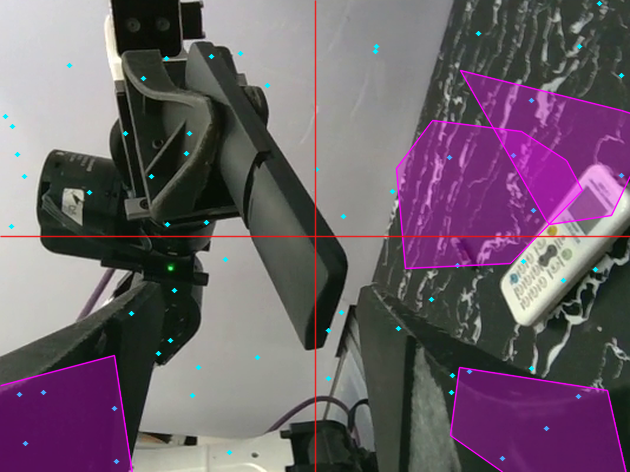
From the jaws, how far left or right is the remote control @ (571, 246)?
21.3 cm to the right.

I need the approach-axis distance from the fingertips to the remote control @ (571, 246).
13.9 cm.

